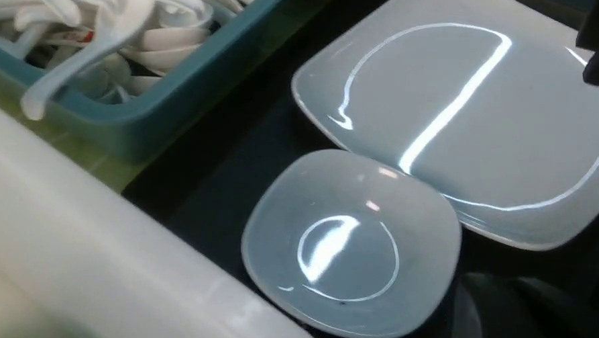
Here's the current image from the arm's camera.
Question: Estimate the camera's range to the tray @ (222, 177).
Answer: The depth is 17.3 inches.

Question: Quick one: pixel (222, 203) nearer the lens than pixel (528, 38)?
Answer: Yes.

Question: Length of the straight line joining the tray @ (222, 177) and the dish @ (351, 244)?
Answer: Looks like 4.2 inches.

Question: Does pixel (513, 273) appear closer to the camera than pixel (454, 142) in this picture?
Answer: Yes.

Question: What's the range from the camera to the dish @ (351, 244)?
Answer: Approximately 16.0 inches.

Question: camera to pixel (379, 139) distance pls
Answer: 18.4 inches or so.

